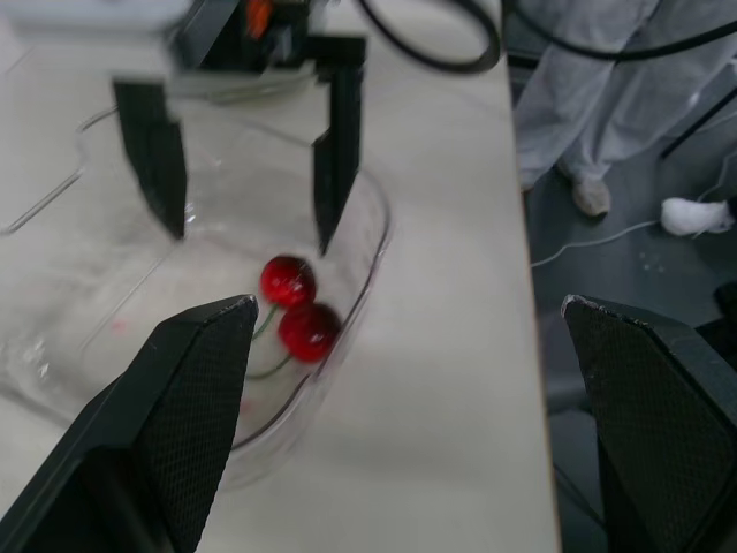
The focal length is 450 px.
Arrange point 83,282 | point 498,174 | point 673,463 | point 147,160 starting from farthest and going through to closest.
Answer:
point 498,174, point 83,282, point 147,160, point 673,463

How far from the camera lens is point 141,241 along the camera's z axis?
0.257 meters

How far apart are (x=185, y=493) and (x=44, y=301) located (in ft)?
0.687

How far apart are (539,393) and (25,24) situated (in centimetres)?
23.9

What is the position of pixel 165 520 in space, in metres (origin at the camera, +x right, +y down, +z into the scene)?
(-0.028, 0.033, 0.061)

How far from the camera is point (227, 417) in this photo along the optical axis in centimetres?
8.2

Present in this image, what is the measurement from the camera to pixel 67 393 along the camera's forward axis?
0.685 feet

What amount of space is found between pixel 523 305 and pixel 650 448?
197mm

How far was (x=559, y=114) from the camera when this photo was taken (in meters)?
1.108

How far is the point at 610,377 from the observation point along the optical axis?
8.3 cm

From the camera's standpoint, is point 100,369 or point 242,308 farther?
point 100,369

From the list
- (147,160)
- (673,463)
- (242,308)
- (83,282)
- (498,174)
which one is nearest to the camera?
(673,463)

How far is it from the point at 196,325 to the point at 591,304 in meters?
0.076

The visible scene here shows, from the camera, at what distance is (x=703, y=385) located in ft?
0.201

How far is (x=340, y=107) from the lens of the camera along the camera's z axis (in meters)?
0.163

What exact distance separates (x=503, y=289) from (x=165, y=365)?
23.0 cm

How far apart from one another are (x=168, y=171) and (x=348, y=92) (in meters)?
0.080

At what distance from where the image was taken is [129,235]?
0.834ft

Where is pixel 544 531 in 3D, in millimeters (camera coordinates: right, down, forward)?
(76, 112, 195)

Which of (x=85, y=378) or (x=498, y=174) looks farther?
(x=498, y=174)

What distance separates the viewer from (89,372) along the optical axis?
21.6 cm

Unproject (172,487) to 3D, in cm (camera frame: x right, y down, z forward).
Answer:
(-2.7, 2.9, 6.2)

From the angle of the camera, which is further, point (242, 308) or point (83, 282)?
point (83, 282)
